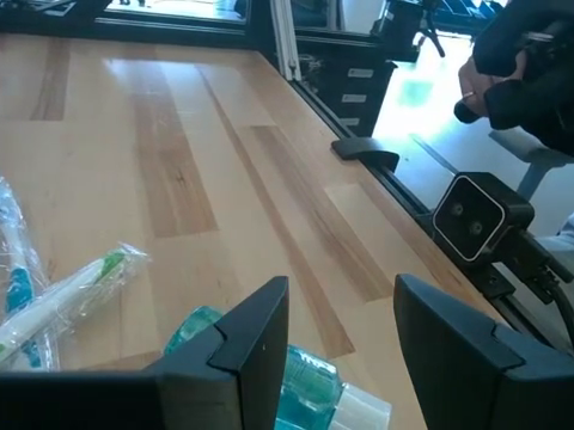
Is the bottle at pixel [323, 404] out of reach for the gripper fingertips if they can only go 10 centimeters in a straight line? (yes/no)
No
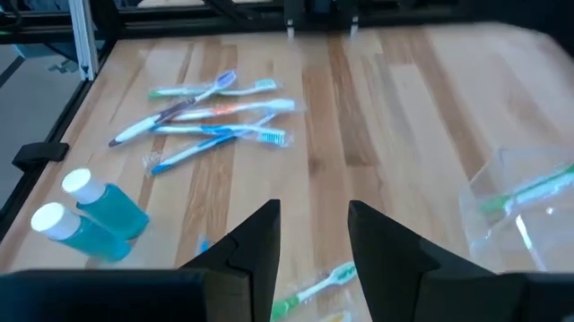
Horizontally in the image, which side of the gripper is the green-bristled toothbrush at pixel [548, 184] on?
Right
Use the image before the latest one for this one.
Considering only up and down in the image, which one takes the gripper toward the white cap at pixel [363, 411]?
Down
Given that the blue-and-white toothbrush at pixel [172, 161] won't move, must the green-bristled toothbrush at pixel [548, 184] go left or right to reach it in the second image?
Left
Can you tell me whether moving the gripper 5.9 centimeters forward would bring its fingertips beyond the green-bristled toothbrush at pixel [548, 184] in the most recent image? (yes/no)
No
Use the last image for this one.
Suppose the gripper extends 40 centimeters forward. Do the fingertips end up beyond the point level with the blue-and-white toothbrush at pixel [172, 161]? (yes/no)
Yes
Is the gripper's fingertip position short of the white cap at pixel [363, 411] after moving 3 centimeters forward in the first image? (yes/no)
No
